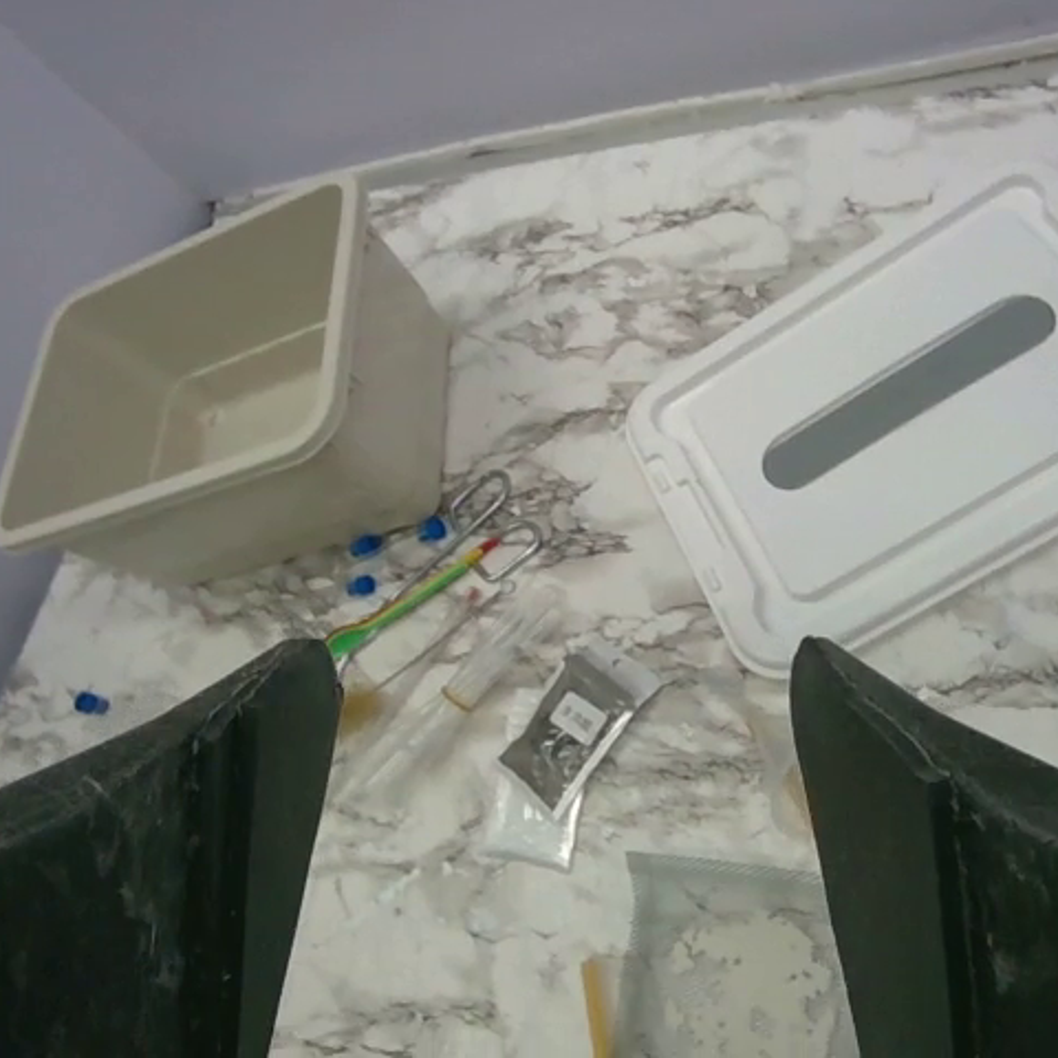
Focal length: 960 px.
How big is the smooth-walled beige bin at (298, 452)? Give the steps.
True span ≈ 30.9 cm
Opposite edges: (6, 458), (449, 329)
Span in pixels = √((449 − 6)² + (458 − 329)²) = 461 px
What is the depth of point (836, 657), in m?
0.129
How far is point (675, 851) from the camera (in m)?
0.484
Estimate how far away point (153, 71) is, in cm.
83.6
